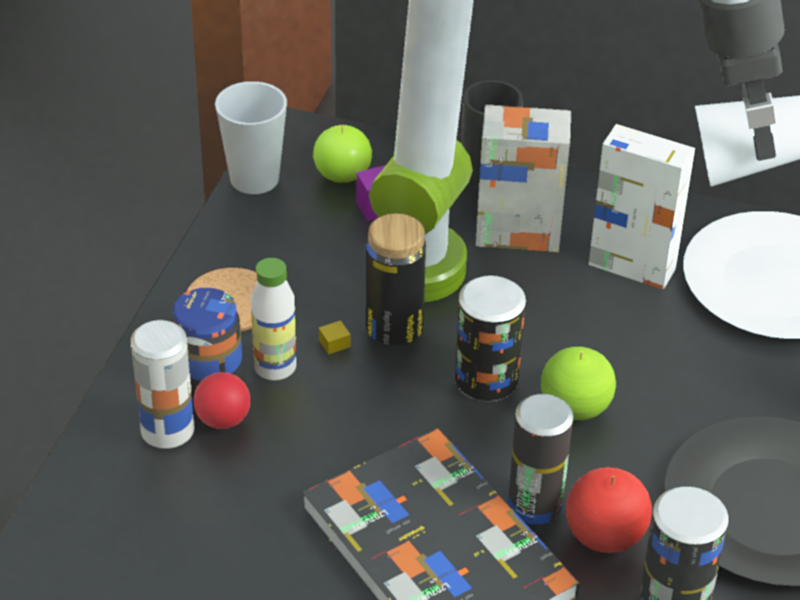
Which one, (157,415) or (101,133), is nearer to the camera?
(157,415)

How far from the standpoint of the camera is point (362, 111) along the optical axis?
8.530ft

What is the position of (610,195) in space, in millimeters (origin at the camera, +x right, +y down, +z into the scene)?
(226, -112, 1976)

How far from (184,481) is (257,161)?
0.445 metres

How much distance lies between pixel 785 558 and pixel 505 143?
0.535 meters

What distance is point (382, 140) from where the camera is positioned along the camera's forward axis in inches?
87.09

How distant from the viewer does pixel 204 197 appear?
3.455 metres

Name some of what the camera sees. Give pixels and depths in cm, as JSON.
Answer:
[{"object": "ball", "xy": [222, 400], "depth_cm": 182.3}, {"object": "jar", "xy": [209, 333], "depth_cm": 183.4}]

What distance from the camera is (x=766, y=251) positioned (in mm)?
2070

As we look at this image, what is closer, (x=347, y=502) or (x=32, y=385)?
(x=347, y=502)

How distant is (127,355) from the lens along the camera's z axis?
1936 mm

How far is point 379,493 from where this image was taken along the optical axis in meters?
1.772

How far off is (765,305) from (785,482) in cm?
25.7

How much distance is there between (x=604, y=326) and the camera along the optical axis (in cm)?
198.1

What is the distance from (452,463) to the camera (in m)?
1.802

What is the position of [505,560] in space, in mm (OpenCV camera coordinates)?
(98, 243, 1714)

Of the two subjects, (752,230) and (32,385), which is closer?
(752,230)

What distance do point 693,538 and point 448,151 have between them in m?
0.506
